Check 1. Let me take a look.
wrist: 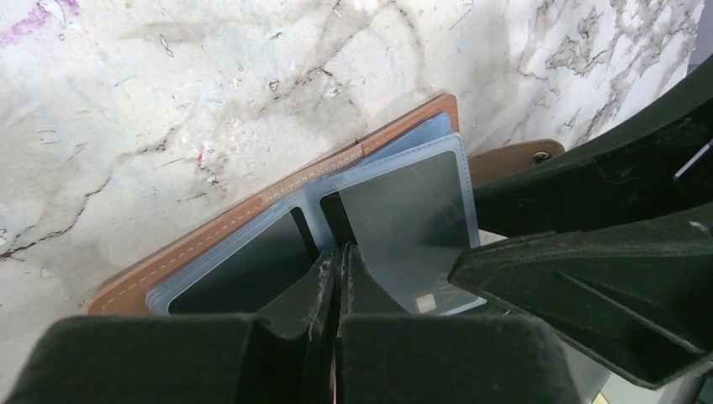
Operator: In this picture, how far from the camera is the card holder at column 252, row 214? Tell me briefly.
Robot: Approximately 0.124 meters.
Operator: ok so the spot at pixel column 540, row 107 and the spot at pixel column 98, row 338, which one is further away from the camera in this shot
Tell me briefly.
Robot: Looks like the spot at pixel column 540, row 107.
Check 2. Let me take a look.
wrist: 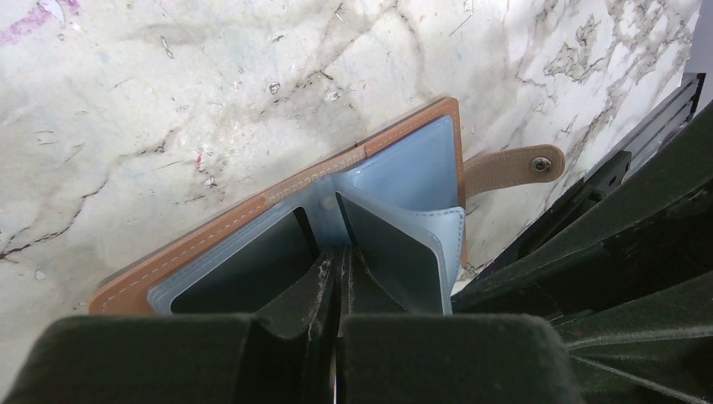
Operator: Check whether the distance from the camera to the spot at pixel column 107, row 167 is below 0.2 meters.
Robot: yes
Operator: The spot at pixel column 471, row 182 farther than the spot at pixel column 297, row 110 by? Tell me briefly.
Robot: It's 0.072 meters deeper.
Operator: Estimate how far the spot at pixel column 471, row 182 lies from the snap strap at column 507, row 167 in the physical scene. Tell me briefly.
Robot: I get 0.020 meters.
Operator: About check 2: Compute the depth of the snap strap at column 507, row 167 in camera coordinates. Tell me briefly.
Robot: Roughly 0.187 meters.
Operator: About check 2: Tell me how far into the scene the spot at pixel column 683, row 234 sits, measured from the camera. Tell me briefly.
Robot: It's roughly 0.115 meters from the lens.
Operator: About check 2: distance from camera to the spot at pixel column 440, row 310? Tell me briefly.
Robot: Roughly 0.106 meters.
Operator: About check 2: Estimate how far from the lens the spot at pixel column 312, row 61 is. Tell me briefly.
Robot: Around 0.123 meters.
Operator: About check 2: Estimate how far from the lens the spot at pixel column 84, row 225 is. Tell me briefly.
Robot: 0.095 meters from the camera.
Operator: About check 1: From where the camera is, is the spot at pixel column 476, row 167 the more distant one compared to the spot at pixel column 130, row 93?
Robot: yes
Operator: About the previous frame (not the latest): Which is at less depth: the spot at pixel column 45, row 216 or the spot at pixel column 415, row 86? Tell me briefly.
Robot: The spot at pixel column 45, row 216, by the look of it.
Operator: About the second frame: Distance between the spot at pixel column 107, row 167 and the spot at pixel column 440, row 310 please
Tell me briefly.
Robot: They're about 0.099 meters apart.
